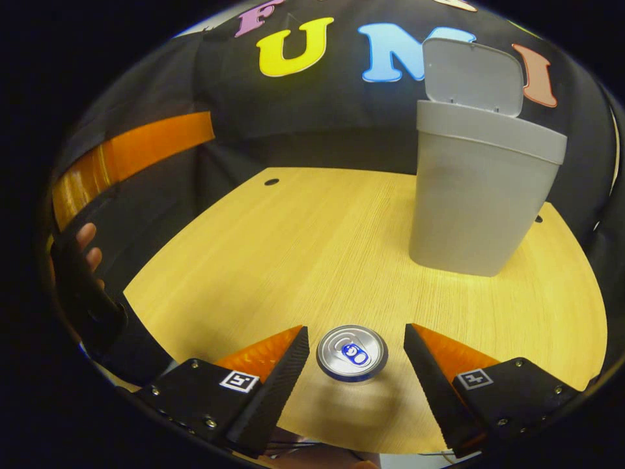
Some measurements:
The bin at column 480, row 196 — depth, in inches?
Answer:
Approximately 7.6 in
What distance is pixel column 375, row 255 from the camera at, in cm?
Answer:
Approximately 34.4 cm
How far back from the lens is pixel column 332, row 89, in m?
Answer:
Approximately 0.489 m
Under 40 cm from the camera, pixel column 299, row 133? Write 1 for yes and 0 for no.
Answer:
0
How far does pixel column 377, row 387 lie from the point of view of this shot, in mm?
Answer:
Approximately 172 mm
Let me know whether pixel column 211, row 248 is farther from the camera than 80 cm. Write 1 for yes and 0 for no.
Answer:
0
